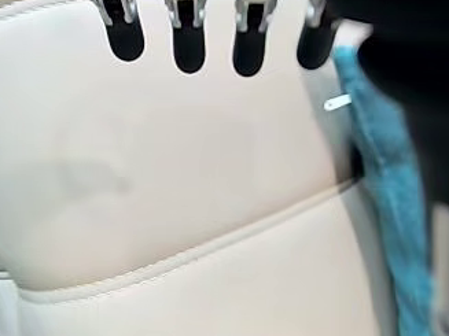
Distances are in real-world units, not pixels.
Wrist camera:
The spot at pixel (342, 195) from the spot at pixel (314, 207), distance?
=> About 0.030 m
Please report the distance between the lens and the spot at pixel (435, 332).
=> About 0.080 m
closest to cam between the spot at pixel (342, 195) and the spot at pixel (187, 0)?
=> The spot at pixel (187, 0)
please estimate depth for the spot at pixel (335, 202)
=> About 0.345 m
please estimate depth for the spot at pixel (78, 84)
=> About 0.265 m
